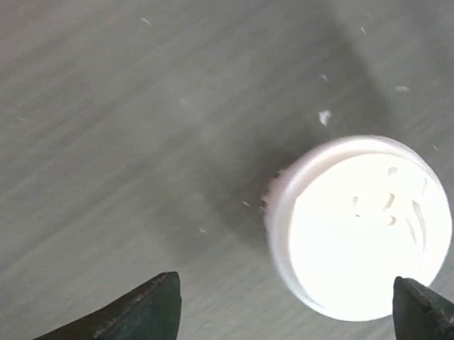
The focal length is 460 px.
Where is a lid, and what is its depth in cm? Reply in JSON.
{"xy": [370, 219], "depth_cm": 21.9}
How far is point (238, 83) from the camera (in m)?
0.309
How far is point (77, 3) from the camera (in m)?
0.276
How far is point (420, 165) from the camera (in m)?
0.222
